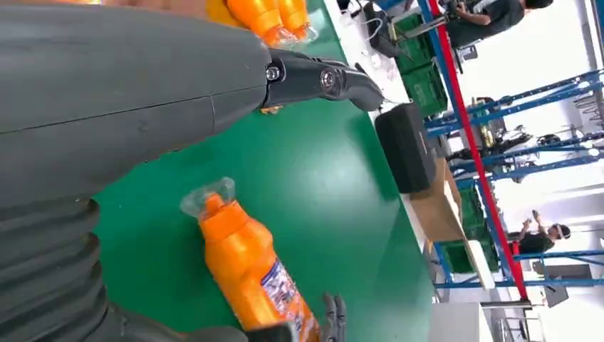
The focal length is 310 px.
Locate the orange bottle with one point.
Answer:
(252, 274)

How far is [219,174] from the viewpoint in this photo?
404 millimetres
